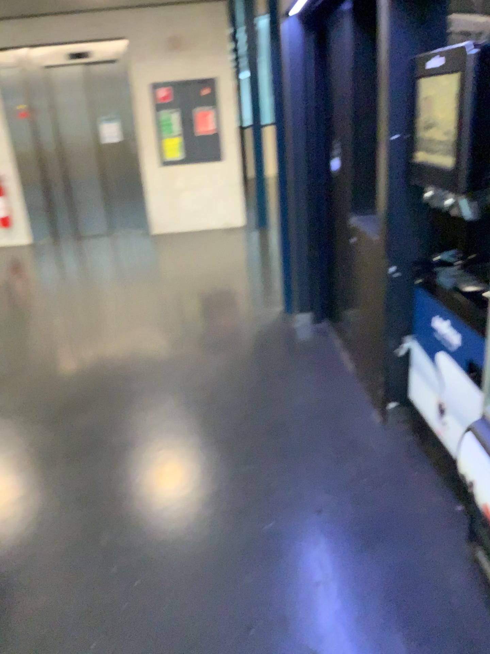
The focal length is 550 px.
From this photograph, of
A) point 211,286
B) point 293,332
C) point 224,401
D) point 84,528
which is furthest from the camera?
point 211,286

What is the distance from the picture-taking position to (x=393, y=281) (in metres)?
2.26

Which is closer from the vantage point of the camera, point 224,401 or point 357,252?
point 357,252

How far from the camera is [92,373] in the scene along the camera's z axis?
10.9 feet

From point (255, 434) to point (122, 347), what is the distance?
1464 mm

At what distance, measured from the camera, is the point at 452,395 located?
187 centimetres

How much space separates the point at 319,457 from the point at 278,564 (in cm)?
63

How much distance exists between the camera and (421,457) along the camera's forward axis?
229 centimetres

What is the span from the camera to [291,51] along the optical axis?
3.15m

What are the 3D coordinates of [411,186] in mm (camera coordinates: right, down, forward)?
(652, -520, 2141)

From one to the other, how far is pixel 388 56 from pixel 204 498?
5.93ft

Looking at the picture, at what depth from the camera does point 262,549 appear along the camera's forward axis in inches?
73.7

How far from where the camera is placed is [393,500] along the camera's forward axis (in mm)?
2062

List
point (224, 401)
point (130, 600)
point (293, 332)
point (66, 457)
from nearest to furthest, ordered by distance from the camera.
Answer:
point (130, 600) < point (66, 457) < point (224, 401) < point (293, 332)

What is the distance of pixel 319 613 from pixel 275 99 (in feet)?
8.96

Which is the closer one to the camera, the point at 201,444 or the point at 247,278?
the point at 201,444

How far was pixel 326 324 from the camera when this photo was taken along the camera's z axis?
373 centimetres

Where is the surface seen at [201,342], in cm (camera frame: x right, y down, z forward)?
(-28, 15, 368)

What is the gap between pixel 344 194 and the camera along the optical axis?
2.76 meters

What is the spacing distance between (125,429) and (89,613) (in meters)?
1.08

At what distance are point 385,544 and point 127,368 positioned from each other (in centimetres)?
198

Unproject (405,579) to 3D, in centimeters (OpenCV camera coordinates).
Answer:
(50, 81, 171)

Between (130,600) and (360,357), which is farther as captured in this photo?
(360,357)
